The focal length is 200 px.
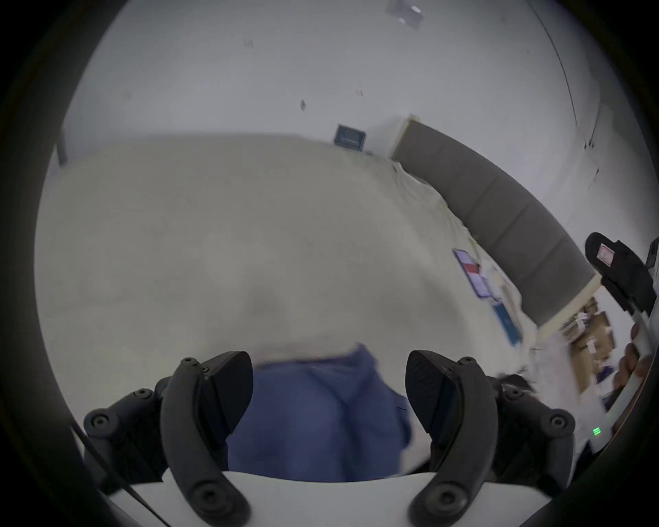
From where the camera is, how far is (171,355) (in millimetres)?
166

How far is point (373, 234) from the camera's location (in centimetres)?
43.7

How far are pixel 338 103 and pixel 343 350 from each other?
1.102 metres

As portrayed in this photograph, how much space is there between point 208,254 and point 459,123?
65.78 inches

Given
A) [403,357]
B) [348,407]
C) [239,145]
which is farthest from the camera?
[239,145]

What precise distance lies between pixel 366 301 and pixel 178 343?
0.281 m

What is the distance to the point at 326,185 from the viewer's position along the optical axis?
0.530 m

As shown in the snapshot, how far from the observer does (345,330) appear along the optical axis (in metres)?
0.269

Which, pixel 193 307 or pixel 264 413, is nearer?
pixel 264 413

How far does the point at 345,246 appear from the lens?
1.252 feet

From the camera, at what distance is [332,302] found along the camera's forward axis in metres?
0.293

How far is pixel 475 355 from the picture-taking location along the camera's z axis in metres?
0.298

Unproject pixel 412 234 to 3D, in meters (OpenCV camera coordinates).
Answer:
(0.221, -0.081, 0.490)

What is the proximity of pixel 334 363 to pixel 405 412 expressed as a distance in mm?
121

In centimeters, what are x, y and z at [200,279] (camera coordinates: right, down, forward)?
(-18.9, 2.3, 24.2)

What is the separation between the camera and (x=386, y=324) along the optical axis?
0.295m

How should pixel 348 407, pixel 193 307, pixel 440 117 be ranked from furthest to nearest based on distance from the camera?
1. pixel 440 117
2. pixel 193 307
3. pixel 348 407

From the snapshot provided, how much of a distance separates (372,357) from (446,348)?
0.530 feet

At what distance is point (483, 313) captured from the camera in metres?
0.384

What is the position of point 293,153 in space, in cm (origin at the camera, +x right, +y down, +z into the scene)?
(-14.1, -42.4, 65.8)

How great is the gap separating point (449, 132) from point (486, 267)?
46.42 inches

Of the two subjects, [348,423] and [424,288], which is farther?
[424,288]
